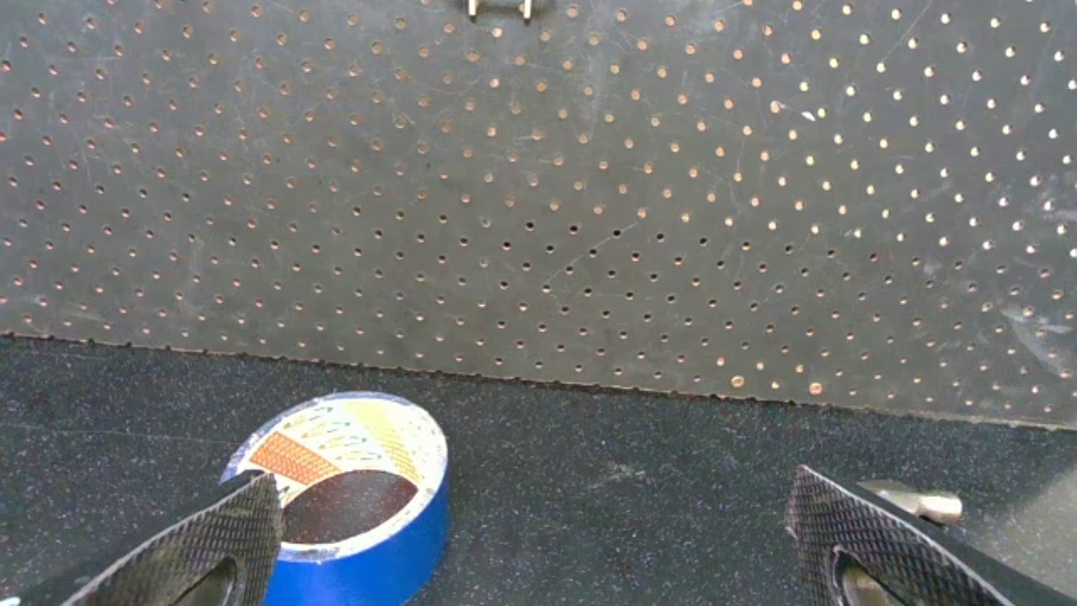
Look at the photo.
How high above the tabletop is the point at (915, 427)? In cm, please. 0
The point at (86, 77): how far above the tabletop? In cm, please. 16
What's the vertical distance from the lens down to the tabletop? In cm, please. 23
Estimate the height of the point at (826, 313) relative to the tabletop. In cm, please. 7
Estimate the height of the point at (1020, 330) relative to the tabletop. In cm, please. 6
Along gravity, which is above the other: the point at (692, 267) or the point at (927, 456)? point at (692, 267)
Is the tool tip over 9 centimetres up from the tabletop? yes
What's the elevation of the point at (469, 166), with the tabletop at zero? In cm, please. 13
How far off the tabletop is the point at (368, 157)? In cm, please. 13
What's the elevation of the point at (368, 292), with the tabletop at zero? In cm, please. 5
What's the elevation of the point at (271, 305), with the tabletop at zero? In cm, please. 4
